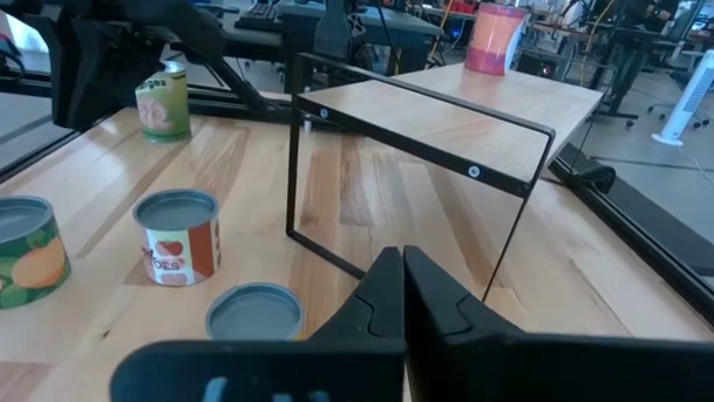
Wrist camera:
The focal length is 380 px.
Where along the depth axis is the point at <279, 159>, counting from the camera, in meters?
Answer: I'd estimate 0.542 meters.
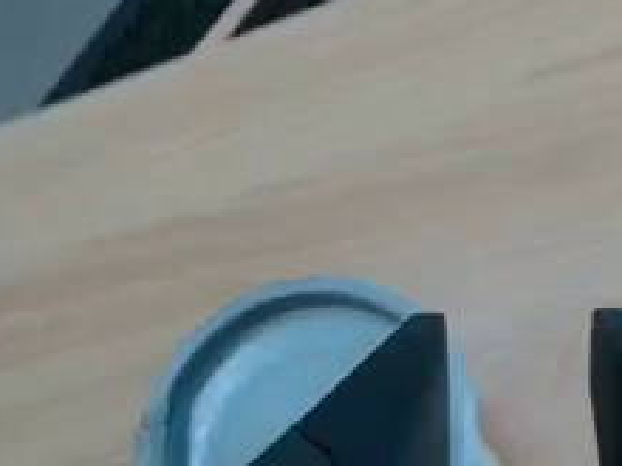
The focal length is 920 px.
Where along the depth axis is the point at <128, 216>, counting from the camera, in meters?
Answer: I'd estimate 0.272 meters.
